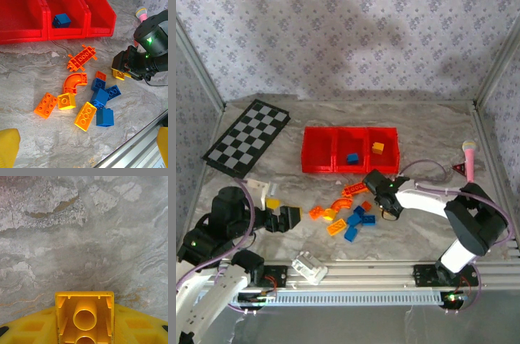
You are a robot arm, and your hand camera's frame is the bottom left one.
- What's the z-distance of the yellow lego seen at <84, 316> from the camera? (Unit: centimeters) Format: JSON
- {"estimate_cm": 8.6}
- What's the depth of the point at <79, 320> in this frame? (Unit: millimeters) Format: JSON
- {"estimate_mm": 81}
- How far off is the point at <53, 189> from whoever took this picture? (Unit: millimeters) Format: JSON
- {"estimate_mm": 93}
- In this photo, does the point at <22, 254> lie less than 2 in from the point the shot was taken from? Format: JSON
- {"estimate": false}
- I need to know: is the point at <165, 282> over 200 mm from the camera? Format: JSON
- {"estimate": false}
